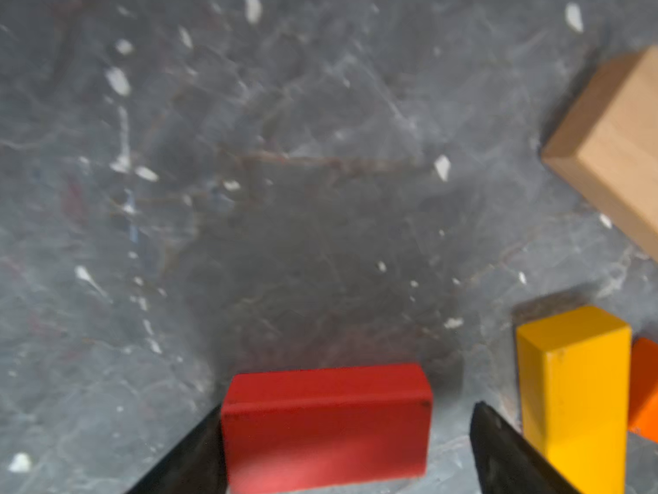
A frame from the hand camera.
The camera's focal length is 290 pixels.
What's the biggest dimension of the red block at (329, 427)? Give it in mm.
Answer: Around 58 mm.
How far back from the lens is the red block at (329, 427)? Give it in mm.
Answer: Around 83 mm.
